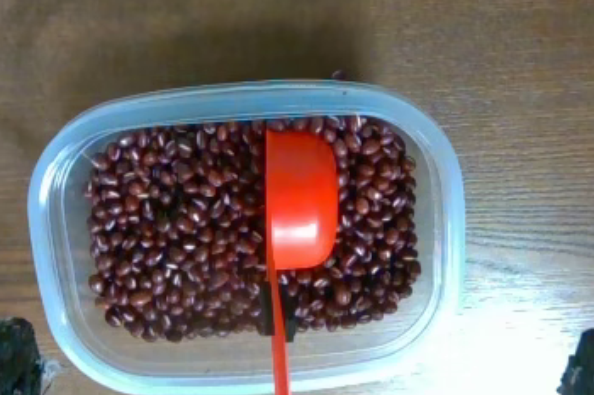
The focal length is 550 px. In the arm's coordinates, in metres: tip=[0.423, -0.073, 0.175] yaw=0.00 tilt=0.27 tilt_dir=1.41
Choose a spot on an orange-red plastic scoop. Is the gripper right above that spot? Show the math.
Orange-red plastic scoop: pixel (302, 172)
Spot straight below the gripper: (298, 197)
Offset right in the image ~ 0.001 m
Offset up in the image ~ 0.009 m
Image right, in the arm's axes = (cos(yaw), sin(yaw)) = (cos(0.00), sin(0.00)) = (1.000, 0.000)
Image up, in the arm's axes = (-sin(yaw), cos(yaw)) = (0.000, 1.000)
Move = offset right * image right + offset up * image up = 0.001 * (1.000, 0.000) + 0.009 * (0.000, 1.000) = (0.001, 0.009) m
New position = tip + move = (0.423, -0.073) + (0.001, 0.009) = (0.424, -0.064) m
Distance to move = sqrt(0.001**2 + 0.009**2) = 0.009 m
Lined up (within 0.02 m)? 0.009 < 0.02, so yes
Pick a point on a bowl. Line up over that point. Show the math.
Bowl: pixel (207, 367)
Spot straight below the gripper: (298, 197)
Offset right in the image ~ -0.037 m
Offset up in the image ~ -0.073 m
Image right, in the arm's axes = (cos(yaw), sin(yaw)) = (cos(0.00), sin(0.00)) = (1.000, 0.000)
Image up, in the arm's axes = (-sin(yaw), cos(yaw)) = (0.000, 1.000)
Move = offset right * image right + offset up * image up = -0.037 * (1.000, 0.000) + (-0.073) * (0.000, 1.000) = (-0.037, -0.073) m
New position = tip + move = (0.423, -0.073) + (-0.037, -0.073) = (0.386, -0.146) m
Distance to move = sqrt((-0.037)**2 + (-0.073)**2) = 0.082 m
Lined up before moving (within 0.02 m)? 0.082 >= 0.02, so no
